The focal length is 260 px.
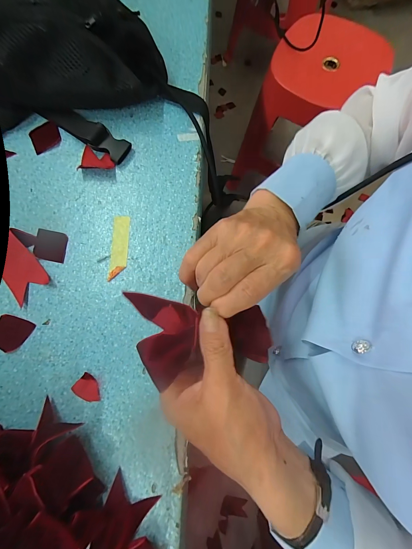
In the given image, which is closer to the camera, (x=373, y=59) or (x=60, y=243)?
(x=60, y=243)

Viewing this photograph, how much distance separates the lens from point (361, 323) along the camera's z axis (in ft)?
0.59

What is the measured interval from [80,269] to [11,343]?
0.10 meters

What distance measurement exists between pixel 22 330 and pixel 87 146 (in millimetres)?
214

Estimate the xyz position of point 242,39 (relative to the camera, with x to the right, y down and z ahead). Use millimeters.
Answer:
(156, -1015, 1116)

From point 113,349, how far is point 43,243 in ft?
0.46

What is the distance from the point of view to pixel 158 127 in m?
0.32

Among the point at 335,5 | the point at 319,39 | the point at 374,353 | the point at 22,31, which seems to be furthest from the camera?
the point at 335,5

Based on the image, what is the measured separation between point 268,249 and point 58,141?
0.29m

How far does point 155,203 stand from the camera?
0.29 metres

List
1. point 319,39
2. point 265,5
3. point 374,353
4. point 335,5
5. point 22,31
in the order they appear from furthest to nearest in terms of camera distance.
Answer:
point 335,5
point 265,5
point 319,39
point 22,31
point 374,353

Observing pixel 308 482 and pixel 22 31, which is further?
pixel 22 31

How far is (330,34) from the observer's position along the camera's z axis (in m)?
0.64

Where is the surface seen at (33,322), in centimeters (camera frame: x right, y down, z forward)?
(-17.5, 4.9, 26.2)

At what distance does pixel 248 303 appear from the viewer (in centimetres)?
18.2

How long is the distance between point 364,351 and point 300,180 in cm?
15.6

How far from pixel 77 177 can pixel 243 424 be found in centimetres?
30.0

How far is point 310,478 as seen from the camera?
18.0 centimetres

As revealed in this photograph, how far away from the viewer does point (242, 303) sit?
0.18 m

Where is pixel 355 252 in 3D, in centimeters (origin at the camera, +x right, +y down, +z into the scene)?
(11.4, -1.7, 19.7)

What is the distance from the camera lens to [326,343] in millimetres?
194

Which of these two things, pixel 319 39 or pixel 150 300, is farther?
pixel 319 39

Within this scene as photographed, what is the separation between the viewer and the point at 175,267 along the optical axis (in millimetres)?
276
